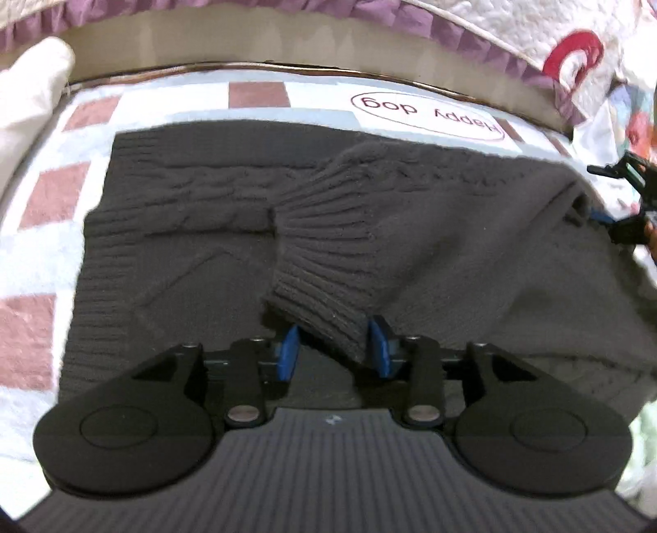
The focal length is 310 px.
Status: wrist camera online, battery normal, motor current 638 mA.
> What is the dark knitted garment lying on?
A checkered cloth
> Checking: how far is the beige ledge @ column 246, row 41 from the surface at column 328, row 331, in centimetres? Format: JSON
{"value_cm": 38.2}
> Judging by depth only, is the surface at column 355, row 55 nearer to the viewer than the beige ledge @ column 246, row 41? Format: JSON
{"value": false}
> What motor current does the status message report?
638 mA
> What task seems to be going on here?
Folding a knitted garment
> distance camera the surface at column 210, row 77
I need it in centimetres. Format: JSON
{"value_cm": 31.3}
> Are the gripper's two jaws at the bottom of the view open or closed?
Open
